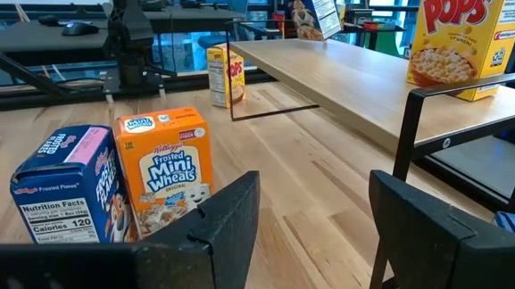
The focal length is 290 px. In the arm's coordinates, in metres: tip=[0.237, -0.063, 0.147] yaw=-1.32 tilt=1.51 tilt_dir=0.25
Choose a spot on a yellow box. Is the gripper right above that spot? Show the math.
Yellow box: at (475, 1)
Where the gripper would land: below the image
Error right in the image ≈ 0.136 m
Error up in the image ≈ 0.162 m
Image right, in the arm's axes = (cos(yaw), sin(yaw)) = (cos(-1.32), sin(-1.32)) = (0.248, -0.969)
Image up, in the arm's axes = (-sin(yaw), cos(yaw)) = (0.969, 0.248)
Move = error right × image right + error up × image up = 0.136 × (0.248, -0.969) + 0.162 × (0.969, 0.248) = (0.191, -0.092) m
Goal = tip + move = (0.237, -0.063) + (0.191, -0.092) = (0.428, -0.155) m
Length of the move = √(0.191² + (-0.092)²) = 0.212 m
Lined up (within 0.02 m)? 0.212 ≥ 0.02, so no
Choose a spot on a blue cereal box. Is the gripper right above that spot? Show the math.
Blue cereal box: at (68, 188)
Where the gripper would land: below the image
Error right in the image ≈ -0.155 m
Error up in the image ≈ 0.063 m
Image right, in the arm's axes = (cos(yaw), sin(yaw)) = (cos(-1.32), sin(-1.32)) = (0.248, -0.969)
Image up, in the arm's axes = (-sin(yaw), cos(yaw)) = (0.969, 0.248)
Move = error right × image right + error up × image up = -0.155 × (0.248, -0.969) + 0.063 × (0.969, 0.248) = (0.023, 0.166) m
Goal = tip + move = (0.237, -0.063) + (0.023, 0.166) = (0.260, 0.103) m
Length of the move = √(0.023² + 0.166²) = 0.168 m
Lined up (within 0.02 m)? 0.168 ≥ 0.02, so no
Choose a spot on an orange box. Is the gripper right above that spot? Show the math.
Orange box: at (163, 136)
Where the gripper would land: below the image
Error right in the image ≈ -0.118 m
Error up in the image ≈ 0.131 m
Image right, in the arm's axes = (cos(yaw), sin(yaw)) = (cos(-1.32), sin(-1.32)) = (0.248, -0.969)
Image up, in the arm's axes = (-sin(yaw), cos(yaw)) = (0.969, 0.248)
Move = error right × image right + error up × image up = -0.118 × (0.248, -0.969) + 0.131 × (0.969, 0.248) = (0.098, 0.147) m
Goal = tip + move = (0.237, -0.063) + (0.098, 0.147) = (0.335, 0.084) m
Length of the move = √(0.098² + 0.147²) = 0.177 m
Lined up (within 0.02 m)? 0.177 ≥ 0.02, so no
